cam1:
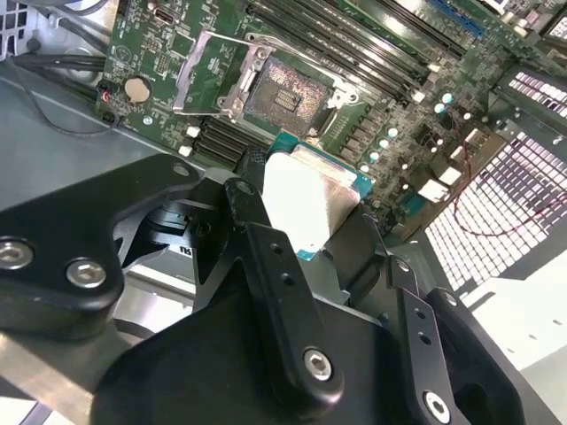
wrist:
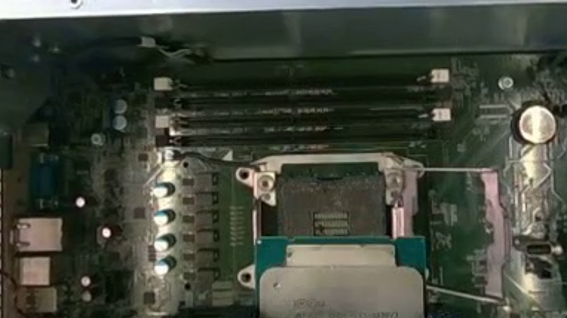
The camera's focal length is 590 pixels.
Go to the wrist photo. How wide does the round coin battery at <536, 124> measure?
24 millimetres, roughly.
